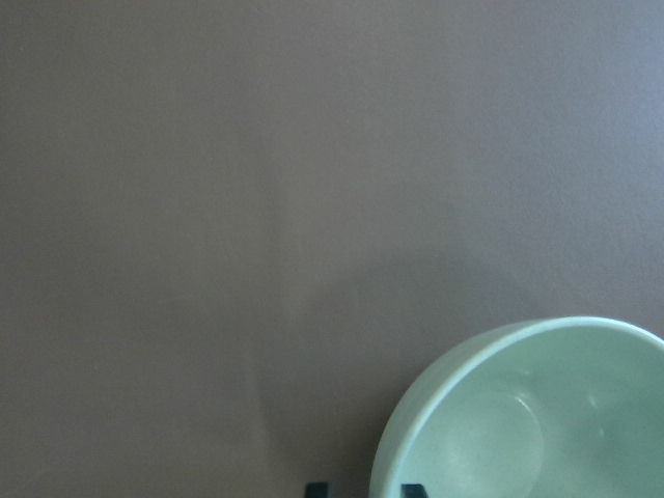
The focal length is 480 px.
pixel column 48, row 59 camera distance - 18 centimetres
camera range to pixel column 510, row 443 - 20 centimetres
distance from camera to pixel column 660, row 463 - 18 centimetres
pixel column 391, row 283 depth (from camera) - 21 centimetres
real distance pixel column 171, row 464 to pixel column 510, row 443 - 14 centimetres
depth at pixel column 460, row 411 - 20 centimetres
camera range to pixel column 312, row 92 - 20 centimetres
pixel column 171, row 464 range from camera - 19 centimetres
